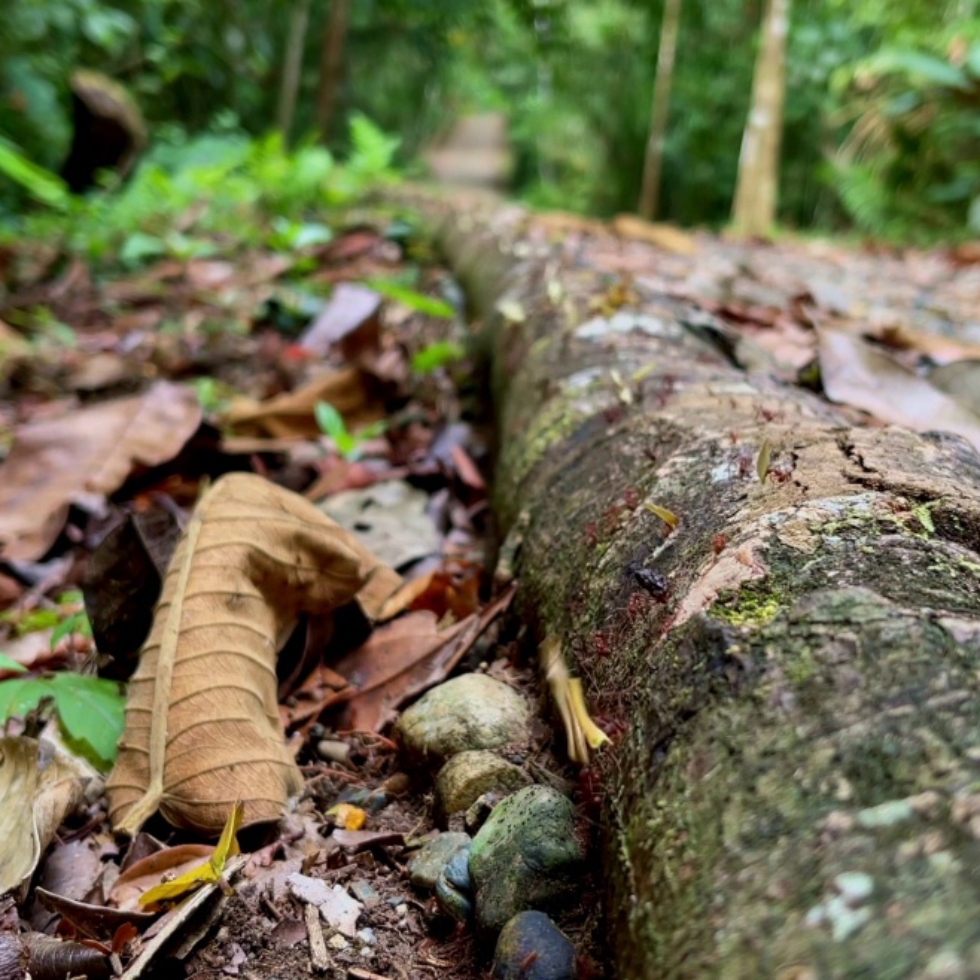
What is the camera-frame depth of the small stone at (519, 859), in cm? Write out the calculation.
Opposite edges: (550, 787), (489, 933)
Actual size parallel to the image plane ≈ 3.8 cm
Apparent size = √((550 − 489)² + (933 − 787)²) = 158 px
Focal length ≈ 1280 px
Depth = focal length × actual size / apparent size = 1280 × 3.8 / 158 = 30.8 cm
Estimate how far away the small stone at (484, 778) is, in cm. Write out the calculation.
Opposite edges: (437, 810), (525, 772)
Actual size parallel to the image plane ≈ 2.6 cm
Apparent size = √((525 − 437)² + (810 − 772)²) = 96 px
Depth = focal length × actual size / apparent size = 1280 × 2.6 / 96 = 34.7 cm
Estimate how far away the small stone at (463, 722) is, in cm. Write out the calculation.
Opposite edges: (395, 725), (530, 706)
Actual size parallel to the image plane ≈ 3.9 cm
Apparent size = √((530 − 395)² + (725 − 706)²) = 136 px
Depth = focal length × actual size / apparent size = 1280 × 3.9 / 136 = 36.7 cm
